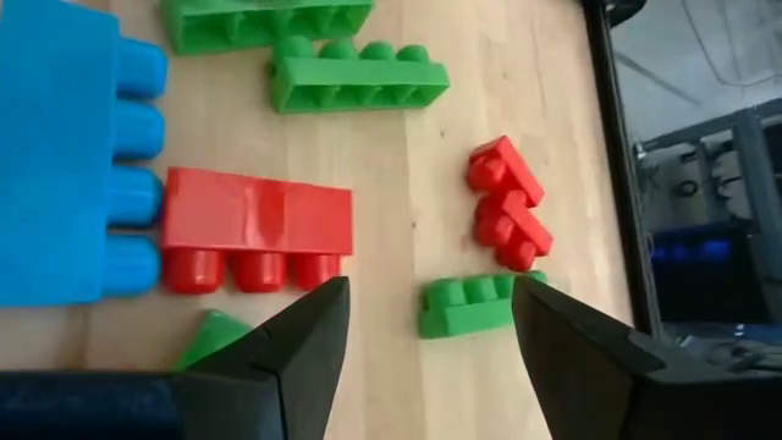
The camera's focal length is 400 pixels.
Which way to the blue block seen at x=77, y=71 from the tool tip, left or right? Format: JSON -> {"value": "left"}
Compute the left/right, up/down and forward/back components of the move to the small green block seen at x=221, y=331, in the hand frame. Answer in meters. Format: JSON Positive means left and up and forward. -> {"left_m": 0.089, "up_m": -0.055, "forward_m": 0.055}
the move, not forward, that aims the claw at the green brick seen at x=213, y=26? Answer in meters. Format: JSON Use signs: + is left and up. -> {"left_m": 0.110, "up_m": 0.080}
